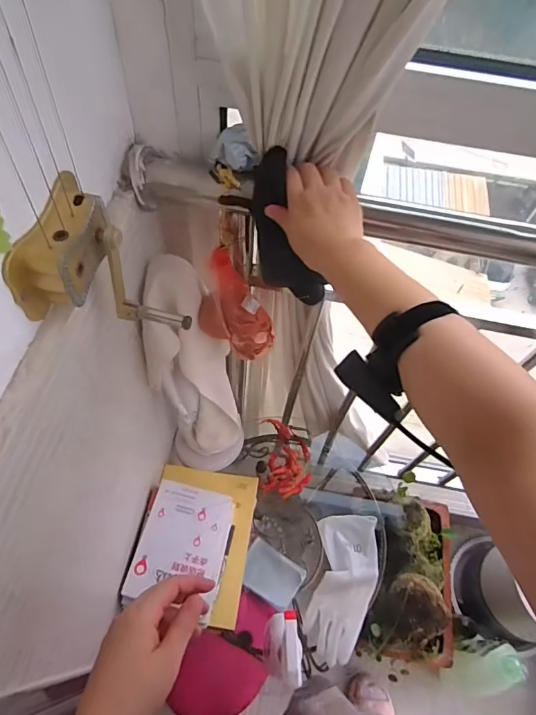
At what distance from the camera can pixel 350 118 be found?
485 millimetres

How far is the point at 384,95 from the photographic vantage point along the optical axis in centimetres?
46.3

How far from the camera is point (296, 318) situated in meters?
0.78

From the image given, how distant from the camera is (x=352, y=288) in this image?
0.41m

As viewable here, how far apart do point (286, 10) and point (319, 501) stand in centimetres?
127.7

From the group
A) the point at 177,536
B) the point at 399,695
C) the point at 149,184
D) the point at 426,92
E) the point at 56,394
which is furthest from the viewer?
the point at 399,695

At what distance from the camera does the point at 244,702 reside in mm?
1021

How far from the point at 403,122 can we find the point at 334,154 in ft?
0.27

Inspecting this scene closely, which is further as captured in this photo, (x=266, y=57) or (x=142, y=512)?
(x=142, y=512)

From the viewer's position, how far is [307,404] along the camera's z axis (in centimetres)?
107.8

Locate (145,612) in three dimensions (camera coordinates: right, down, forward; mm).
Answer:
(-103, 214, 372)

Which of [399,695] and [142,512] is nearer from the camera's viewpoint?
[142,512]

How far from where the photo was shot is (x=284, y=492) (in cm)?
97.4

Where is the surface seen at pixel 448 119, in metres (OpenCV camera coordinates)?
(0.200, -0.264, 0.491)

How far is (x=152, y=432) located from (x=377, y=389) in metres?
0.55

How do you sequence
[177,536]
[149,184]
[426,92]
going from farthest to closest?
[177,536]
[149,184]
[426,92]

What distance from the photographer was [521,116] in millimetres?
494

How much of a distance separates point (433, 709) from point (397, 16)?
1.54 m

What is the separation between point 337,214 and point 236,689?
42.45 inches

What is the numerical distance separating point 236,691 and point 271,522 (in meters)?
0.50

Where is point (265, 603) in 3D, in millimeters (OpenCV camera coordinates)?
(-6, 622, 1117)

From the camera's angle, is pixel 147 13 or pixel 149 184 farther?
pixel 149 184

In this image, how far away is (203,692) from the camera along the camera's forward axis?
0.99 m
